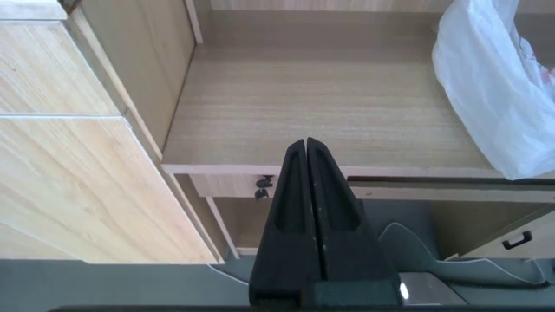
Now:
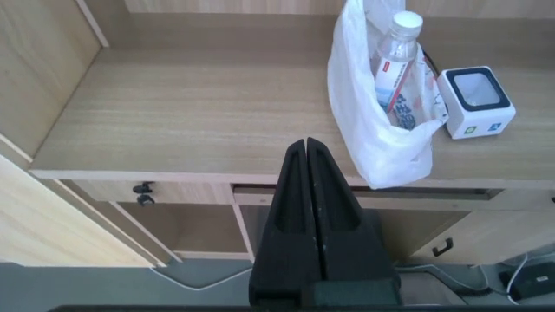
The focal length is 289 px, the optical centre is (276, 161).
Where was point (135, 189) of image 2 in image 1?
[259, 183]
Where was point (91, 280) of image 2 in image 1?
[150, 277]
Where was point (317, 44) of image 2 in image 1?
[407, 40]
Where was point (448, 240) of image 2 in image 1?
[526, 233]
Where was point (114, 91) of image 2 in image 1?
[223, 87]
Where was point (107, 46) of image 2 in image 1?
[202, 43]
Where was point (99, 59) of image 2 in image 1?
[196, 56]
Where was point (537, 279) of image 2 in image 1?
out of view
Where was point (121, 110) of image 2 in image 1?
[236, 105]
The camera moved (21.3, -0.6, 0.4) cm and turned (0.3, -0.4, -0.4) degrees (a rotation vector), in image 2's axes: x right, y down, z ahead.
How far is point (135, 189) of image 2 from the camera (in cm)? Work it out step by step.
Same point in image 1: (259, 183)
Lens distortion: small
With the camera's turn undone = (259, 183) rotated by (-0.3, 0.4, 0.4) degrees = (261, 184)
Disparity in x = 261 - 135 = 126 px
Pixels from centre = 261 - 276 = -15 px
Depth = (focal length * move right - pixels from centre * move ahead) / disparity = (289 * 21.3 - (-15) * 0.4) / 126 = (6155.7 - (-6)) / 126 = 6161.7 / 126 = 48.9 cm
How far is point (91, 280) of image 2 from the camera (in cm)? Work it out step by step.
Same point in image 1: (150, 277)
Lens distortion: small
With the camera's turn undone = (150, 277) rotated by (-0.3, 0.4, 0.4) degrees = (151, 278)
Disparity in x = 151 - 91 = 60 px
Pixels from centre = 151 - 276 = -125 px
Depth = (focal length * move right - pixels from centre * move ahead) / disparity = (289 * 21.3 - (-125) * 0.4) / 60 = (6155.7 - (-50)) / 60 = 6205.7 / 60 = 103.4 cm
